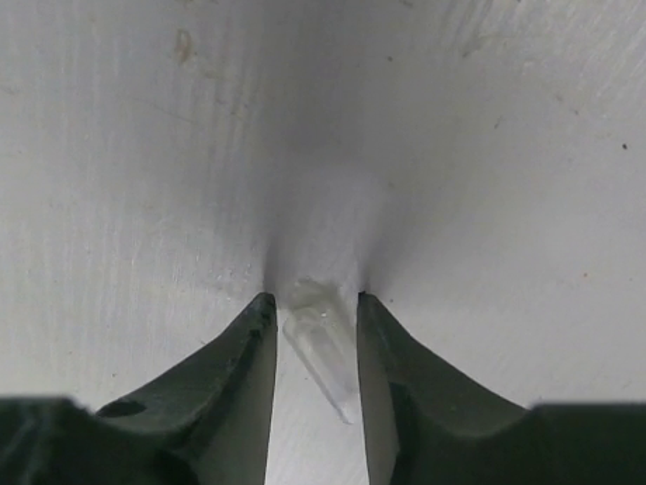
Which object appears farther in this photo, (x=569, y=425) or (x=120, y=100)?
(x=120, y=100)

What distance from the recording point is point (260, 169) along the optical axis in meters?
0.13

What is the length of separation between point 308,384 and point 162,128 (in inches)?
3.54

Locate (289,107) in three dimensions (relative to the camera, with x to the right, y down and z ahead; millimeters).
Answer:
(-7, -29, 119)

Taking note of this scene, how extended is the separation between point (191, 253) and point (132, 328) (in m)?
0.04

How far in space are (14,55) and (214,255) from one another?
0.209 ft

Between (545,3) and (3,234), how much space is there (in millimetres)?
140

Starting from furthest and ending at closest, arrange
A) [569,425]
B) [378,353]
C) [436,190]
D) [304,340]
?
[304,340], [436,190], [378,353], [569,425]

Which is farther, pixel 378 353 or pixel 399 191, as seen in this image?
pixel 399 191

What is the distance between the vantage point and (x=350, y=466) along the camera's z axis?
194 millimetres

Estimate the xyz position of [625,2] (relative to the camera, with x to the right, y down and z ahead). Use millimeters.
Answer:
(58, -46, 103)

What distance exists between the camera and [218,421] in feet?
0.23

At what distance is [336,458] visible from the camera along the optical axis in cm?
19.2

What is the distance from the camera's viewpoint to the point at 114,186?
0.436ft

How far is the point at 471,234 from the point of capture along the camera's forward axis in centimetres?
13.6

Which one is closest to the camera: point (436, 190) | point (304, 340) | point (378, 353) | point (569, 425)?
point (569, 425)

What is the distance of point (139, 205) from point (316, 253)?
0.05m

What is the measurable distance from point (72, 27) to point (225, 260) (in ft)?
0.21

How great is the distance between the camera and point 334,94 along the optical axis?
0.12m

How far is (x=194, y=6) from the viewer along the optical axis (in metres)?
0.11

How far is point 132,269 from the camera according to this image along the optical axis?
0.15 m

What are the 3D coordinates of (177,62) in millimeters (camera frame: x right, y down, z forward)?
(-31, -38, 115)
